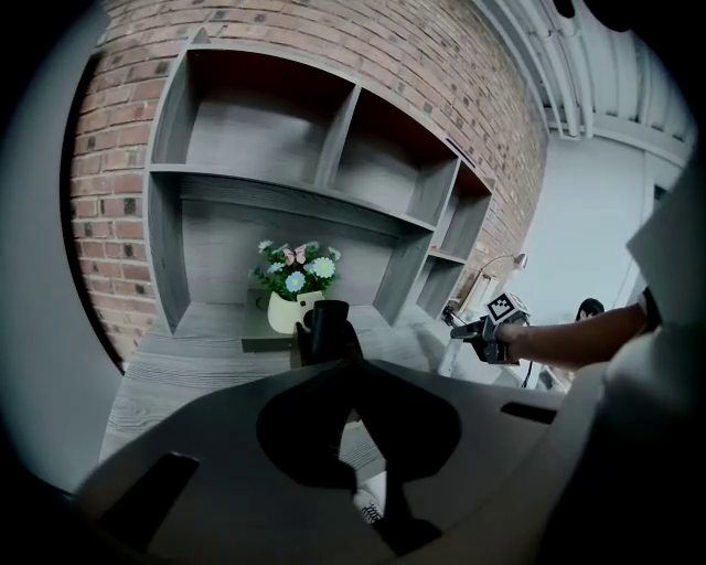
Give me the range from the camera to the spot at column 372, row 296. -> It's about 63.1 cm away.
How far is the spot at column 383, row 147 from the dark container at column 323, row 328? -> Looks like 47.9 cm.
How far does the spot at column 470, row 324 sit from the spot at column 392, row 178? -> Around 46.3 cm.
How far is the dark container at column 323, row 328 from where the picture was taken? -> It's 21.8 cm away.
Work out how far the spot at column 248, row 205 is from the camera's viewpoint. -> The camera is 33.3 cm from the spot at column 248, row 205.
